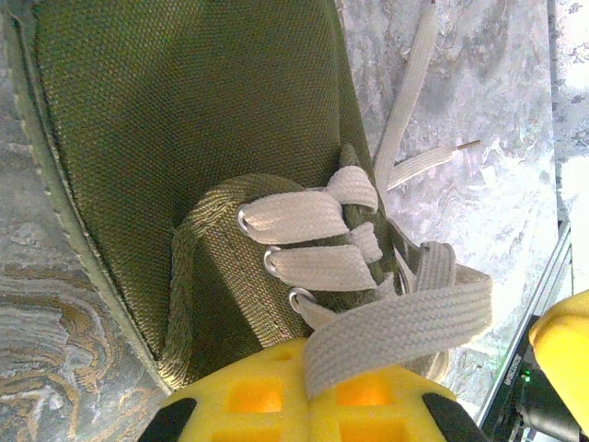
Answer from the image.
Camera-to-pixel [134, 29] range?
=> 8.0 cm
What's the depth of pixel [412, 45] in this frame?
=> 21.8 cm
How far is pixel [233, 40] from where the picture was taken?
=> 9.7 cm
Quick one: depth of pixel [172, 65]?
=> 8.8 cm
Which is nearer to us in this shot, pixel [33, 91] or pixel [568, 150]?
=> pixel [33, 91]
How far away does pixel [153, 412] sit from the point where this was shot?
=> 12.0 cm
